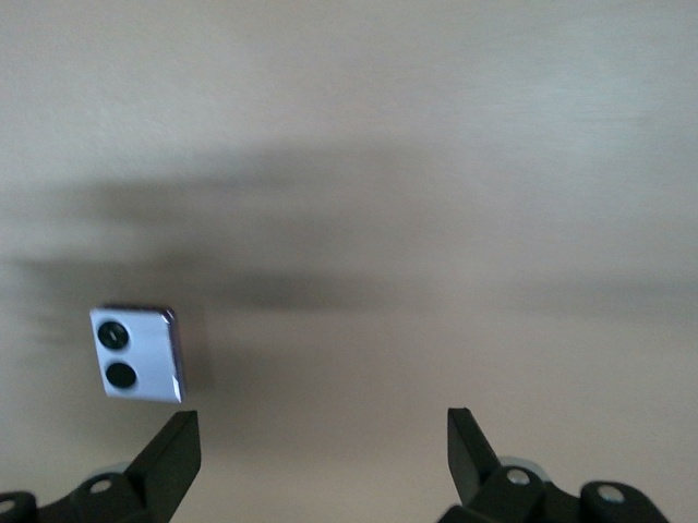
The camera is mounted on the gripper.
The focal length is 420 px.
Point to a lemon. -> I can't answer that: there isn't a lemon in the photo.
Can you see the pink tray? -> No
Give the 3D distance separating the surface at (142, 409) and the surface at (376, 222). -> Approx. 29.6cm
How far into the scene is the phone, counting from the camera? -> Approx. 37.0cm
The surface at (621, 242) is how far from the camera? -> Approx. 29.2cm
